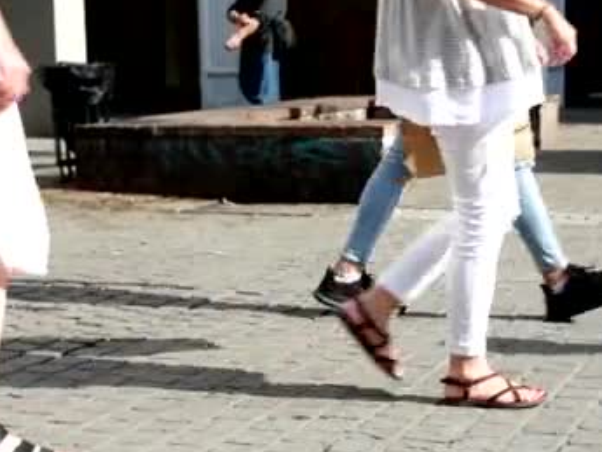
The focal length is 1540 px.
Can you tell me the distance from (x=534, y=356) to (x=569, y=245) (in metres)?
2.89

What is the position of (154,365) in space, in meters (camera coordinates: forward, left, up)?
(5.46, 0.52, -0.49)

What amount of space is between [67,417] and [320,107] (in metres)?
7.51

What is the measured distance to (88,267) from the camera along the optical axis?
25.6ft

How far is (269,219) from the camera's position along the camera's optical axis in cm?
953

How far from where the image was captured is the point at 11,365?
550 cm

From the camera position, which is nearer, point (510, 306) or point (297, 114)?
point (510, 306)

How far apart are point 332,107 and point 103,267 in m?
4.59

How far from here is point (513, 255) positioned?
792cm

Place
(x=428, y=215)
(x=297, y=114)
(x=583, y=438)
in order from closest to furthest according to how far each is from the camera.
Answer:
(x=583, y=438), (x=428, y=215), (x=297, y=114)

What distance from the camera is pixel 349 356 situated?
18.2 ft

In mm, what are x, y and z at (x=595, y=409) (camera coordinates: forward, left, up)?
(4719, -904, -562)

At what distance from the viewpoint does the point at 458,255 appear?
477 centimetres

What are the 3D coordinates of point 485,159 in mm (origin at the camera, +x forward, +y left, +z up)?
(4689, -562, 201)

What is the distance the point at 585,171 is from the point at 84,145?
391cm

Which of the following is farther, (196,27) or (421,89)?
(196,27)

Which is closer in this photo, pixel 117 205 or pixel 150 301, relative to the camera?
pixel 150 301

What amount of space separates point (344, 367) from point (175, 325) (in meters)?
1.04

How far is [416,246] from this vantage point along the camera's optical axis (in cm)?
505

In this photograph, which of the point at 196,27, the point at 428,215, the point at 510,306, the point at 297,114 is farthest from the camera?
the point at 196,27

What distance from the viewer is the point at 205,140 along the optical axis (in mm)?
10606

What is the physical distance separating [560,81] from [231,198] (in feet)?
35.0

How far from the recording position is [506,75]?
4662 mm
